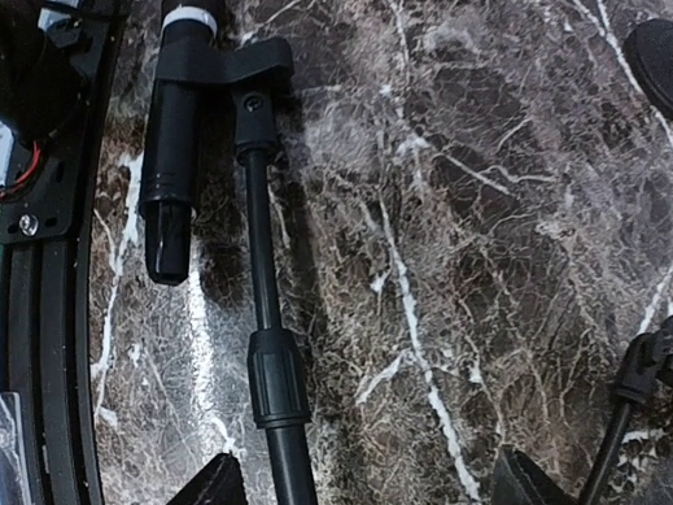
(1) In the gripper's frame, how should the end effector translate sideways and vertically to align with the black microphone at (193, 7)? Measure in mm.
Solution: 111 millimetres to the left / 124 millimetres up
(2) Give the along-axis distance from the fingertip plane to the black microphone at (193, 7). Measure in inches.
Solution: Roughly 8.6 inches
